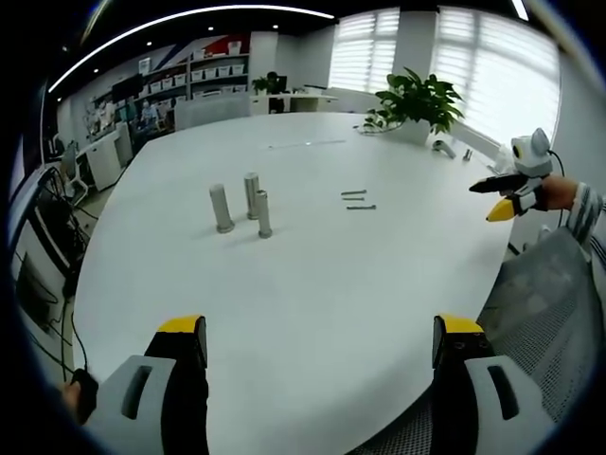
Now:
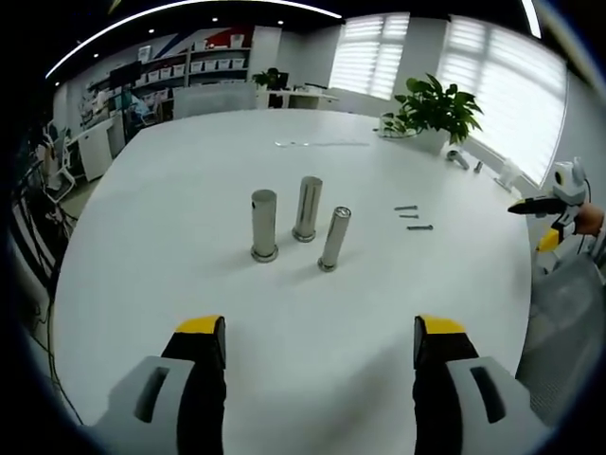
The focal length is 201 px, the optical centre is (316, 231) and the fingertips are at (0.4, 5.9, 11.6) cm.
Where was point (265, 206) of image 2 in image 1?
[217, 195]
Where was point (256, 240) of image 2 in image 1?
[218, 220]
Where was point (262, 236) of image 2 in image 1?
[221, 217]
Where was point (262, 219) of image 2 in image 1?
[218, 205]
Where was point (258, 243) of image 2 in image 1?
[220, 222]
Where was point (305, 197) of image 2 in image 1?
[248, 188]
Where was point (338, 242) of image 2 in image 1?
[265, 215]
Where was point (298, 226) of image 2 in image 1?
[249, 209]
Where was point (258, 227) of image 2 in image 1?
[217, 212]
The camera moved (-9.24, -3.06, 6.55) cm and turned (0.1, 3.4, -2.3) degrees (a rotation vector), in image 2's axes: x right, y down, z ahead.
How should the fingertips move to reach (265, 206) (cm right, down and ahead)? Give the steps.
In image 1: (217, 195)
Lens distortion: too large to triangulate
Depth ≈ 14.6 cm
Right of the camera = (x - centre x) × depth / focal length = (265 - 316) × 14.6 / 201 = -3.7 cm
Down from the camera = (y - centre y) × depth / focal length = (206 - 231) × 14.6 / 201 = -1.8 cm
From the fingertips = (right, down, depth) - fingertips = (-3.7, -1.8, 14.6) - (0.4, 5.9, 11.6) = (-4.1, -7.7, 3.0) cm
Between the fingers? no
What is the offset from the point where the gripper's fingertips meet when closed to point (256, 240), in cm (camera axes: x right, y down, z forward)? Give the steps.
In image 1: (218, 220)
Lens distortion: too large to triangulate
Depth ≈ 17.0 cm
Right of the camera = (x - centre x) × depth / focal length = (256 - 316) × 17.0 / 201 = -5.1 cm
Down from the camera = (y - centre y) × depth / focal length = (240 - 231) × 17.0 / 201 = 0.8 cm
From the fingertips = (right, down, depth) - fingertips = (-5.1, 0.8, 17.0) - (0.4, 5.9, 11.6) = (-5.5, -5.1, 5.4) cm
Between the fingers? no
